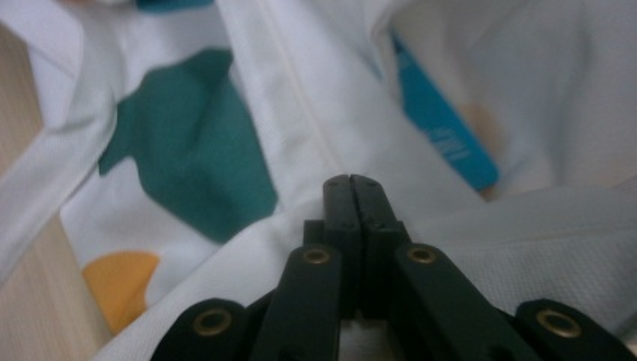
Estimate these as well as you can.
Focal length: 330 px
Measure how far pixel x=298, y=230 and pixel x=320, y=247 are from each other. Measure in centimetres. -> 3.7
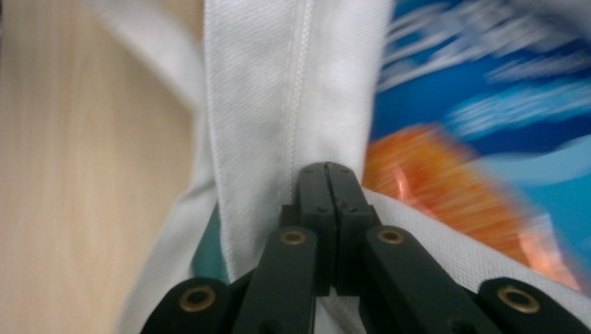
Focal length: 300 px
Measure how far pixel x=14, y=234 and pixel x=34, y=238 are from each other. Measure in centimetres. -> 1.4
